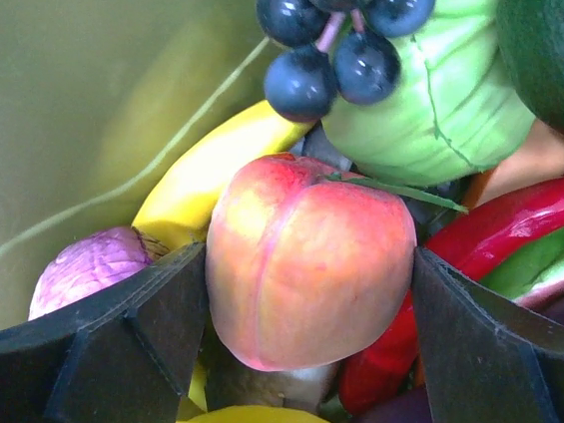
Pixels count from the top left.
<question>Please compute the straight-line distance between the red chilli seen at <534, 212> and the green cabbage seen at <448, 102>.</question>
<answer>Approx. 44 mm.</answer>
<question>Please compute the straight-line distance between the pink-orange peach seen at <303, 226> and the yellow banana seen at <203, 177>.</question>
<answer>Approx. 77 mm.</answer>
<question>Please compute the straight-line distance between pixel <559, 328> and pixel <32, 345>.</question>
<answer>Approx. 89 mm.</answer>
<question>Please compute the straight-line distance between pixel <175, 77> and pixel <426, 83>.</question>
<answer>Approx. 89 mm.</answer>
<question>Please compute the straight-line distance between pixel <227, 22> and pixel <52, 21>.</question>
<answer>Approx. 61 mm.</answer>
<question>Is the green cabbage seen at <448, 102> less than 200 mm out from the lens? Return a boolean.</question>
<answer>True</answer>
